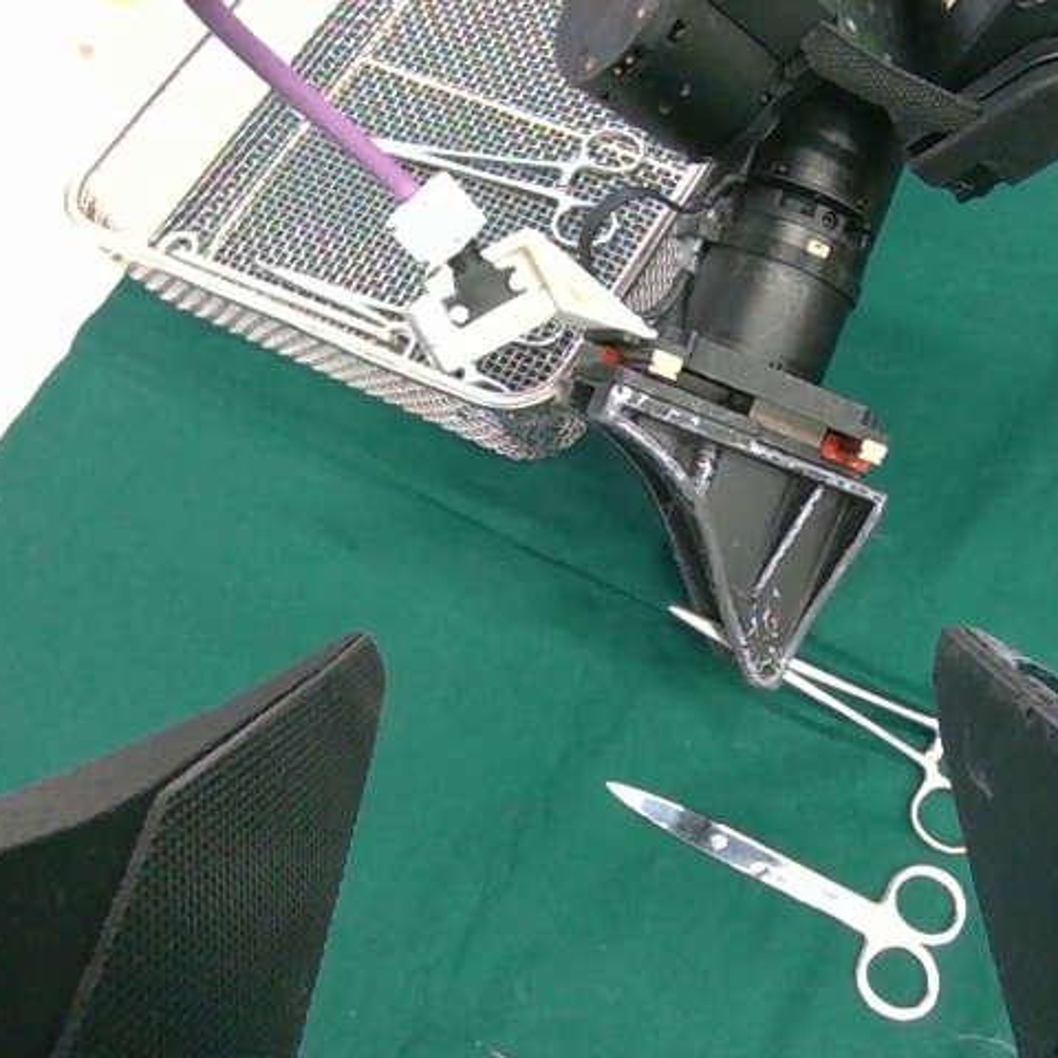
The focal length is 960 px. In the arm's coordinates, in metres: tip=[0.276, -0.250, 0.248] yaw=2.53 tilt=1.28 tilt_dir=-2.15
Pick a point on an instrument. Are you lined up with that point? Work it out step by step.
Instrument: at (605, 144)
Where the gripper would land, going straight down: (725, 823)
Error right in the image ≈ -0.051 m
Error up in the image ≈ 0.324 m
Image right, in the arm's axes = (cos(yaw), sin(yaw)) = (cos(2.53), sin(2.53)) = (-0.819, 0.574)
Image up, in the arm's axes = (-sin(yaw), cos(yaw)) = (-0.574, -0.819)
Move = error right × image right + error up × image up = -0.051 × (-0.819, 0.574) + 0.324 × (-0.574, -0.819) = (-0.144, -0.295) m
Goal = tip + move = (0.276, -0.250) + (-0.144, -0.295) = (0.132, -0.545) m
Length of the move = √((-0.144)² + (-0.295)²) = 0.328 m
Lined up (within 0.02 m)? 0.328 ≥ 0.02, so no
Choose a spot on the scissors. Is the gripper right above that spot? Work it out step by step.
Scissors: at (871, 915)
Where the gripper would land, going straight down: (725, 823)
Error right in the image ≈ 0.052 m
Error up in the image ≈ -0.032 m
Image right, in the arm's axes = (cos(yaw), sin(yaw)) = (cos(2.53), sin(2.53)) = (-0.819, 0.574)
Image up, in the arm's axes = (-sin(yaw), cos(yaw)) = (-0.574, -0.819)
Move = error right × image right + error up × image up = 0.052 × (-0.819, 0.574) + (-0.032) × (-0.574, -0.819) = (-0.024, 0.056) m
Goal = tip + move = (0.276, -0.250) + (-0.024, 0.056) = (0.252, -0.194) m
Length of the move = √((-0.024)² + 0.056²) = 0.061 m
Lined up (within 0.02 m)? 0.061 ≥ 0.02, so no
